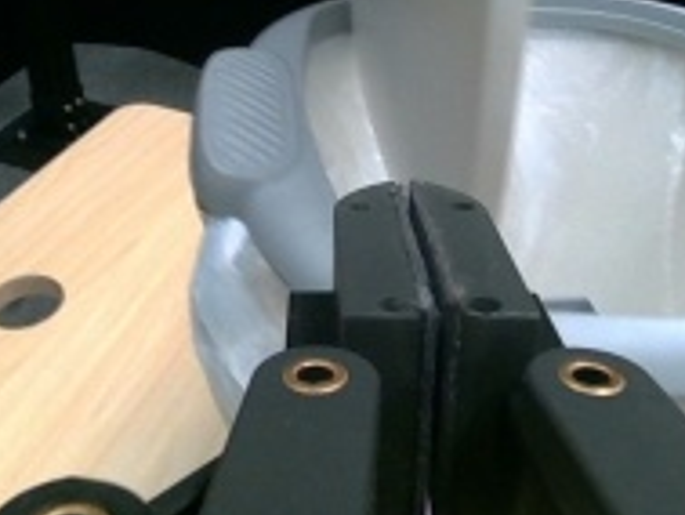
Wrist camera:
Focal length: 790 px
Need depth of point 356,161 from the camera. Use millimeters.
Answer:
253 millimeters
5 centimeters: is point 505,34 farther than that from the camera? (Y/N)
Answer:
Y
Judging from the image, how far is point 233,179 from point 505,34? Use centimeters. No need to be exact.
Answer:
9 centimeters
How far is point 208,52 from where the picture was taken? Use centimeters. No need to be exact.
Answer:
173 centimeters
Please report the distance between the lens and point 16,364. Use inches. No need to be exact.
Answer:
19 inches
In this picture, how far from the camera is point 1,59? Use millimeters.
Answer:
1627 millimeters
